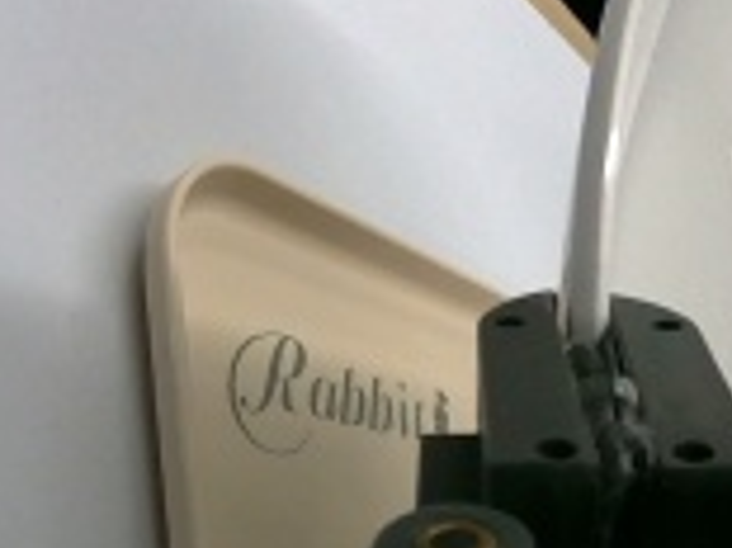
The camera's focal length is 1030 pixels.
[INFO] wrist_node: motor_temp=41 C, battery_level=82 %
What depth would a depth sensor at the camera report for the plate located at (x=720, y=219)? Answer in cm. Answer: It's about 22.2 cm away.
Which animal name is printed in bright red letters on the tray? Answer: The lettering appears to read "Rabbit", but it is dark grey, not bright red.
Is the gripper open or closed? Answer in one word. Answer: Closed
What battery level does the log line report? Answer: The log line reports a battery level of 82 %.
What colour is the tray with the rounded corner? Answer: Beige or cream
